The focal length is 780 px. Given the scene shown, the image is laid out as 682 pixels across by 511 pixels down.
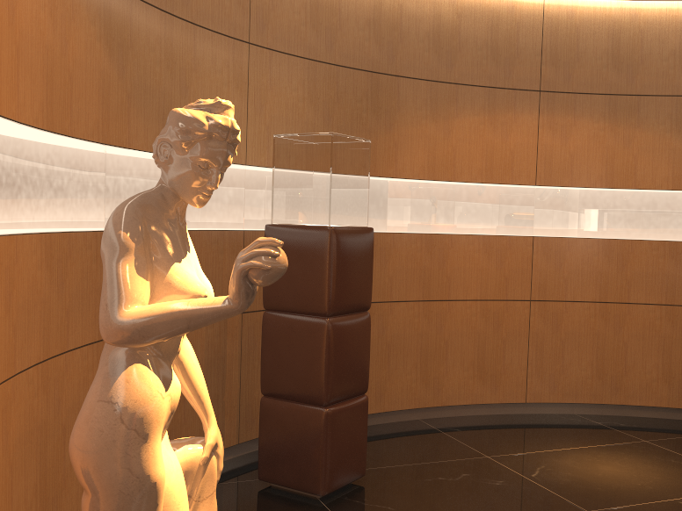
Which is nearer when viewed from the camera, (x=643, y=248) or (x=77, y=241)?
(x=77, y=241)

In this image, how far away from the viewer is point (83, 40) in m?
3.40

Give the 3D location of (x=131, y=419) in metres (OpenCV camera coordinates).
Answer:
(-0.47, 0.37, 1.76)

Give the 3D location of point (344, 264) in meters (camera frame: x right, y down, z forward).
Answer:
(0.02, 0.05, 4.23)

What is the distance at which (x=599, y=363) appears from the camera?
6.29 m

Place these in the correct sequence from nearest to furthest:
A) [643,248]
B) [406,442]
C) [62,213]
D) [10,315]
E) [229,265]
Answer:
[10,315]
[62,213]
[229,265]
[406,442]
[643,248]

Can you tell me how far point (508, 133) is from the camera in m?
6.11

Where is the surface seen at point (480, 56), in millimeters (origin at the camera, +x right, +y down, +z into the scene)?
(1075, -1535, 6003)

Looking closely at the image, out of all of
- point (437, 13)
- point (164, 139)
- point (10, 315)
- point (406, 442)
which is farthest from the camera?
point (437, 13)

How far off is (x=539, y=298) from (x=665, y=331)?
105 centimetres

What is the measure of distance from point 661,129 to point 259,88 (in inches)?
130

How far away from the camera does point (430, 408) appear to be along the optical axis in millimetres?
6086

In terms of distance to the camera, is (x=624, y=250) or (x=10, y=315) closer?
(x=10, y=315)

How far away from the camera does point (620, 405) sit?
6.36 meters

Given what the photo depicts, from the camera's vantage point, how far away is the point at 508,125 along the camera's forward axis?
20.0 ft

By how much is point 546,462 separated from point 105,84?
3.54 m

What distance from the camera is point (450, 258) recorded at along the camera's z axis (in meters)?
6.01

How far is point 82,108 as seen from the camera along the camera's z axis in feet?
11.2

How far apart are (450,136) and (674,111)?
1.83 m

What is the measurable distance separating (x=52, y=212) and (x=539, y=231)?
410 centimetres

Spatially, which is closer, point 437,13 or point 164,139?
point 164,139

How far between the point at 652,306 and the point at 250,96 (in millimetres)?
3658

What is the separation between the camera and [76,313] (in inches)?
135
